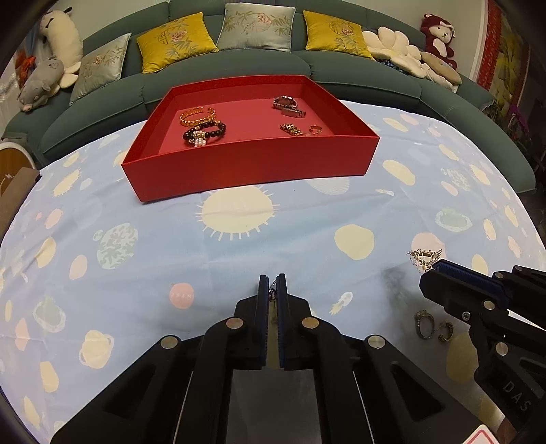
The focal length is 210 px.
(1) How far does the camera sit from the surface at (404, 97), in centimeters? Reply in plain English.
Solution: I'd estimate 79.4 centimetres.
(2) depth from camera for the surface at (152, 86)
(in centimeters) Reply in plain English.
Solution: It's about 60.4 centimetres away.
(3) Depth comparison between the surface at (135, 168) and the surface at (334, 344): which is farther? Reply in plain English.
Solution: The surface at (135, 168) sits farther back.
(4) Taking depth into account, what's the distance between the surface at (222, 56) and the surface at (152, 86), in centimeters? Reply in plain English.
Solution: 35.1 centimetres
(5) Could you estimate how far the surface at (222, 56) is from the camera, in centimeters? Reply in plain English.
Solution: It's about 70.7 centimetres away.
